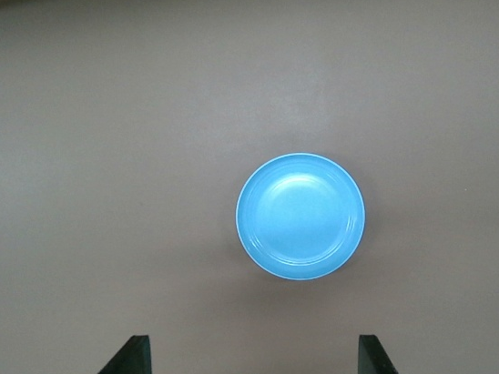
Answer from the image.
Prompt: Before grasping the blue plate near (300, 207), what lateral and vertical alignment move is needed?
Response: 1.8 in right and 1.2 in up in the end effector's frame.

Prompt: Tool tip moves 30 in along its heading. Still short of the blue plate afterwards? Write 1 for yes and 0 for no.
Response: 0

